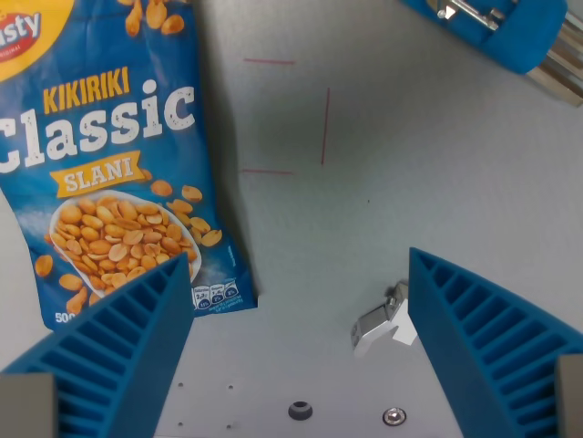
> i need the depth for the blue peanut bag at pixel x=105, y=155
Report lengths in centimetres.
Roughly 33.5 cm
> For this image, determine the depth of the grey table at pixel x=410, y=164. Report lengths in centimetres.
Roughly 38.9 cm
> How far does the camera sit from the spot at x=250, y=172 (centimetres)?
Roughly 38.9 cm
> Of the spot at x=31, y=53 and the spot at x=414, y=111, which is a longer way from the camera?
The spot at x=414, y=111
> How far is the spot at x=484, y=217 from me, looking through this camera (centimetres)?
Roughly 40.9 cm
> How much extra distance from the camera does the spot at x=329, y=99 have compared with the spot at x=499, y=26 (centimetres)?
Roughly 4.9 cm
